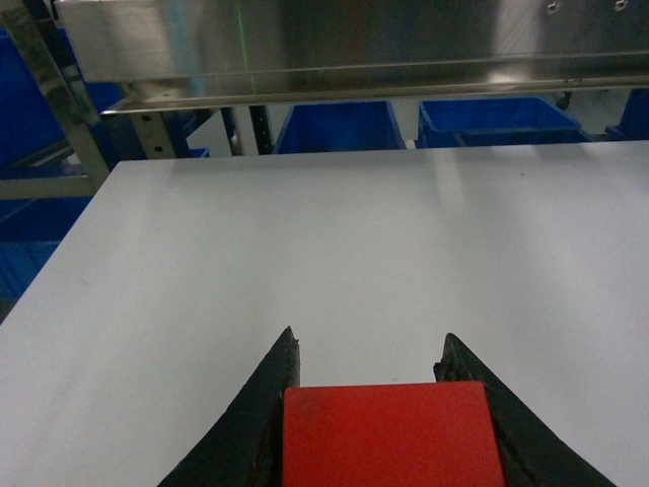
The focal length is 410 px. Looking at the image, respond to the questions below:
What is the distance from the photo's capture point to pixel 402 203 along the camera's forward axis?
40.7 centimetres

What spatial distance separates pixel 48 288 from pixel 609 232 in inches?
19.77

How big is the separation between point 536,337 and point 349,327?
13.4 centimetres

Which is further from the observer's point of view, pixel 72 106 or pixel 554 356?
pixel 72 106

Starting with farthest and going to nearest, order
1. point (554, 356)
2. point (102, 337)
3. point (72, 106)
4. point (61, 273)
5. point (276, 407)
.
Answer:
point (72, 106)
point (61, 273)
point (102, 337)
point (554, 356)
point (276, 407)

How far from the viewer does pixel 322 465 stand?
0.06m

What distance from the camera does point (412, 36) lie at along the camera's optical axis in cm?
33.8

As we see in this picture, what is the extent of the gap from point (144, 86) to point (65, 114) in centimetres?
20.2

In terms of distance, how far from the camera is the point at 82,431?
0.862ft

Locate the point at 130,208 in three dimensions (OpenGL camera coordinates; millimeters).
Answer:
(-217, 47, -436)

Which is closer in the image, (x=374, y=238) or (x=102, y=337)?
(x=102, y=337)

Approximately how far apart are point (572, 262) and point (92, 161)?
2.020 ft

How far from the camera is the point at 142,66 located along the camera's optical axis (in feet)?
1.20

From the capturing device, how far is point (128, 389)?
11.11 inches

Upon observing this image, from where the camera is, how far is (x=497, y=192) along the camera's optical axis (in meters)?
0.41

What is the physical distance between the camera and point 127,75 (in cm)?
37.5

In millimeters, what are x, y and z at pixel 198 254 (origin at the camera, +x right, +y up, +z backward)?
(-123, -2, -375)

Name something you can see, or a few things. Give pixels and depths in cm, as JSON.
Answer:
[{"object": "red block", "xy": [390, 433], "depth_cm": 6.3}, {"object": "white table", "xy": [304, 254], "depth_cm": 36.4}]
